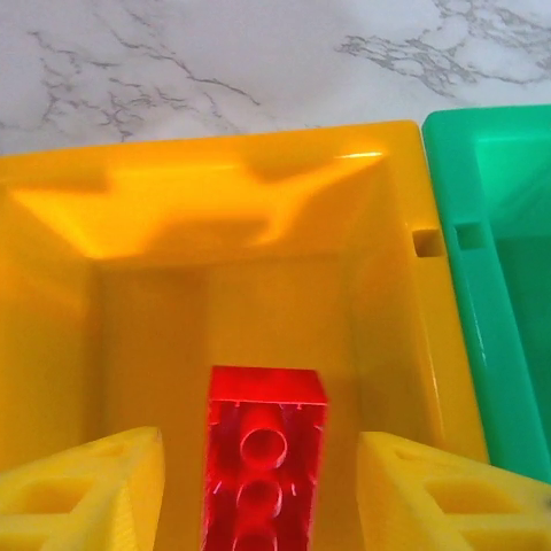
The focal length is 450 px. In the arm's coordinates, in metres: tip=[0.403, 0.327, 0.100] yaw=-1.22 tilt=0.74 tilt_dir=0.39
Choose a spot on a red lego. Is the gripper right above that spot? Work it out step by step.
Red lego: at (264, 454)
Going straight down, the gripper lands at: (261, 453)
Offset right in the image ≈ 0.001 m
Offset up in the image ≈ 0.000 m
Image right, in the arm's axes = (cos(yaw), sin(yaw)) = (cos(-1.22), sin(-1.22)) = (0.344, -0.939)
Image up, in the arm's axes = (-sin(yaw), cos(yaw)) = (0.939, 0.344)
Move = offset right · image right + offset up · image up = 0.001 · (0.344, -0.939) + 0.000 · (0.939, 0.344) = (0.000, -0.001) m
New position = tip + move = (0.403, 0.327) + (0.000, -0.001) = (0.403, 0.326) m
Length of the move = √(0.000² + (-0.001)²) = 0.001 m
Lined up (within 0.02 m)? 0.001 < 0.02, so yes
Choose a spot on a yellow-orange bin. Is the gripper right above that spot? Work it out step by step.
Yellow-orange bin: at (30, 346)
Going straight down, the gripper lands at: (261, 453)
Offset right in the image ≈ -0.064 m
Offset up in the image ≈ 0.024 m
Image right, in the arm's axes = (cos(yaw), sin(yaw)) = (cos(-1.22), sin(-1.22)) = (0.344, -0.939)
Image up, in the arm's axes = (-sin(yaw), cos(yaw)) = (0.939, 0.344)
Move = offset right · image right + offset up · image up = -0.064 · (0.344, -0.939) + 0.024 · (0.939, 0.344) = (0.001, 0.068) m
New position = tip + move = (0.403, 0.327) + (0.001, 0.068) = (0.404, 0.395) m
Length of the move = √(0.001² + 0.068²) = 0.068 m
Lined up (within 0.02 m)? 0.068 ≥ 0.02, so no
